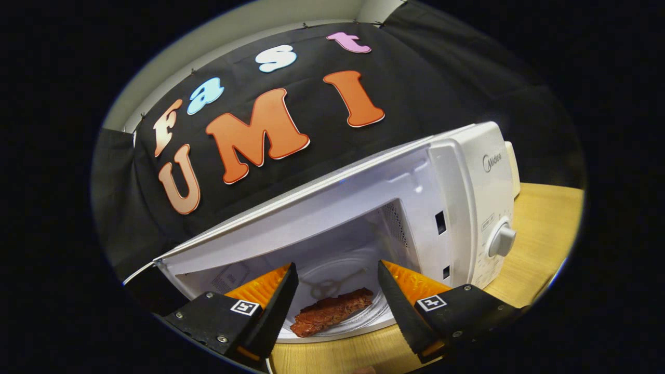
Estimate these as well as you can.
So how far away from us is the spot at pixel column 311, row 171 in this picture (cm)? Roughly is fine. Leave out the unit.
54
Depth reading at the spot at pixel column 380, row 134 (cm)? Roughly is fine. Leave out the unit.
55
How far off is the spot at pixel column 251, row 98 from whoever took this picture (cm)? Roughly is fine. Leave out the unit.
49
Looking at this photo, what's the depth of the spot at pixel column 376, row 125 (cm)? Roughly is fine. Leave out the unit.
55
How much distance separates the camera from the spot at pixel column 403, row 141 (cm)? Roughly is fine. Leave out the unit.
56
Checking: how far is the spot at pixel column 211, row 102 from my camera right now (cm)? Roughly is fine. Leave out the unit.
47
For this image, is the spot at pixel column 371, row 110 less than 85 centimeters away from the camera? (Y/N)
Y
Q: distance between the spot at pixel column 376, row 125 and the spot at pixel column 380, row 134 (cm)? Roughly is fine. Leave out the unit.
4
